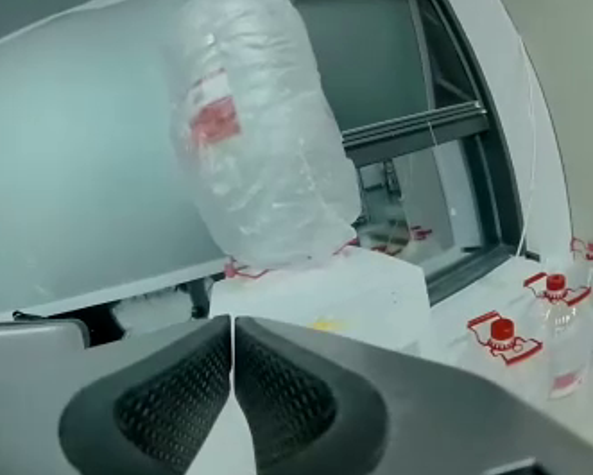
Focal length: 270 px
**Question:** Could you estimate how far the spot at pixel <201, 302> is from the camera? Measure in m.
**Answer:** Roughly 1.160 m.

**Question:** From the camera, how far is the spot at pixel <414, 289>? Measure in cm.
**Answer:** Looks like 40.0 cm.

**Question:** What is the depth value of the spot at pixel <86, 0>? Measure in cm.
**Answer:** That's 71.6 cm.

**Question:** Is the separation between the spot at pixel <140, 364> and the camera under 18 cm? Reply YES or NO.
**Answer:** YES

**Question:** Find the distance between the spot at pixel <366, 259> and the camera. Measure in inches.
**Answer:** 18.7 in from the camera.

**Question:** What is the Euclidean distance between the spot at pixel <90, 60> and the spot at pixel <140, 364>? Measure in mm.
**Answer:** That's roughly 1271 mm.

